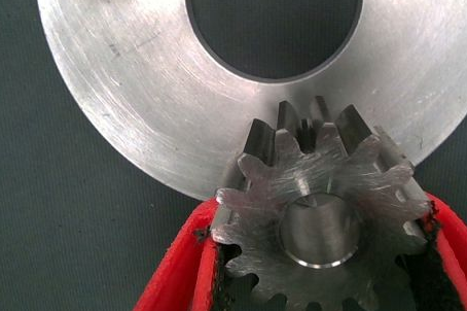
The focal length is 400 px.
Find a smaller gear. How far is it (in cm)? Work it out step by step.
Pixel: (322, 232)
Endpoints: (237, 168), (402, 254)
Size in the image = √((402 − 237)² + (254 − 168)²) = 186 px
Actual size ≈ 3.5 cm
Distance from the camera = focal length × actual size ÷ size in the image = 400 × 3.5 ÷ 186 = 7.5 cm
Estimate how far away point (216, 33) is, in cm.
12.3
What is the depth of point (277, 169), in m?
0.071
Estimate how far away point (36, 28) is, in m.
0.124
